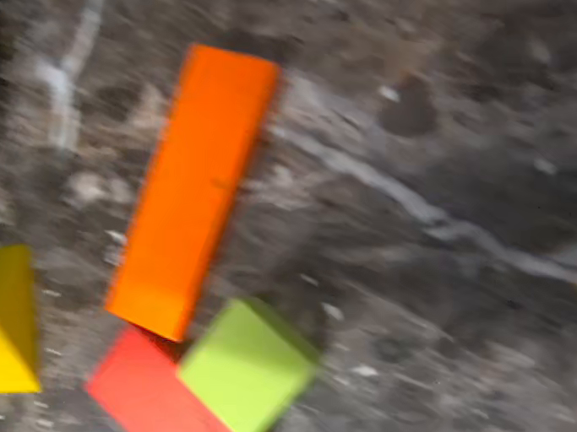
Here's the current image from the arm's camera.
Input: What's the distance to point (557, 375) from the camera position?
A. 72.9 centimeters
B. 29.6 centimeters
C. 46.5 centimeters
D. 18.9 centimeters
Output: D
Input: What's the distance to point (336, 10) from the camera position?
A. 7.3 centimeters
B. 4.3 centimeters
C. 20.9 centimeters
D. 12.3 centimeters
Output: C
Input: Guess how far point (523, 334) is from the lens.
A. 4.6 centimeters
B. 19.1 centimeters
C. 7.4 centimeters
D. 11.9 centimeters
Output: B
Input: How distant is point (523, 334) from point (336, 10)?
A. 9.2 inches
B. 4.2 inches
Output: B
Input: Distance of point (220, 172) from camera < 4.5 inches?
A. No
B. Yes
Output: A
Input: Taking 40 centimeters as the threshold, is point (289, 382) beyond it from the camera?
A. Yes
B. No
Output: B
